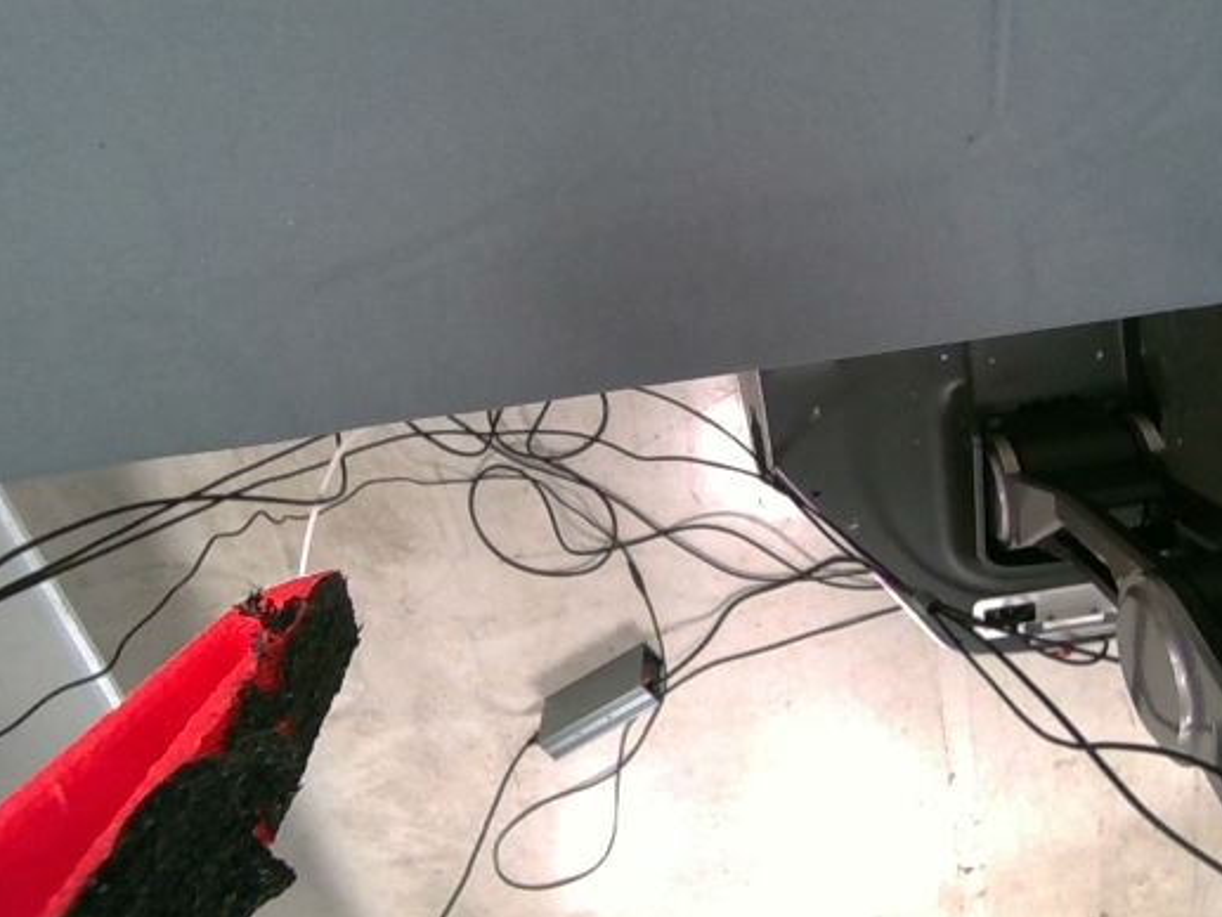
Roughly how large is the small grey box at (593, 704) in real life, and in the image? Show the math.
Actual span ≈ 22.3 cm
Opposite edges: (535, 739), (662, 665)
Apparent span = √((662 − 535)² + (739 − 665)²) = 147 px
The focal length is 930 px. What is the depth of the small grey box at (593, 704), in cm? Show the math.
Depth = focal length × actual span / apparent span = 930 × 22.3 / 147 = 141.1 cm
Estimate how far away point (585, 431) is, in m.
1.225
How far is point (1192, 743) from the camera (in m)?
0.572
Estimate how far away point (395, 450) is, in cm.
122.6
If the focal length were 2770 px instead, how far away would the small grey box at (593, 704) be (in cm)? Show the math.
Depth = focal length × actual span / apparent span = 2770 × 22.3 / 147 = 420.2 cm
